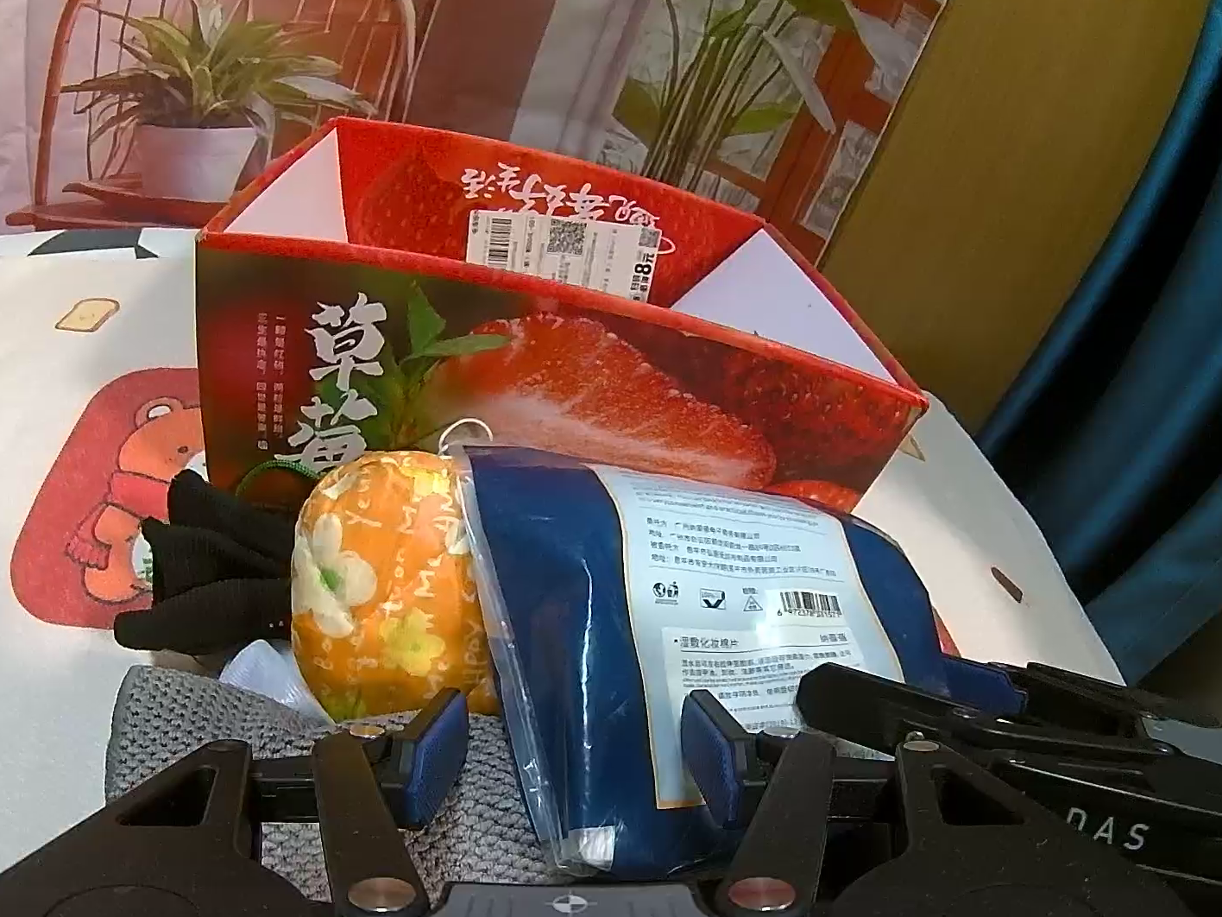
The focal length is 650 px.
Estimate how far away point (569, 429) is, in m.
0.248
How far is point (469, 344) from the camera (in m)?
0.216
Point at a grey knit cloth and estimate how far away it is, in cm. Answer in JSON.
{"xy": [480, 835], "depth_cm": 13.5}
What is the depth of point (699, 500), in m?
0.194
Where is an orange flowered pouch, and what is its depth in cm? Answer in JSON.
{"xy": [384, 593], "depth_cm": 16.4}
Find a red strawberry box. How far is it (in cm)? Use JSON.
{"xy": [350, 332], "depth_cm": 20.7}
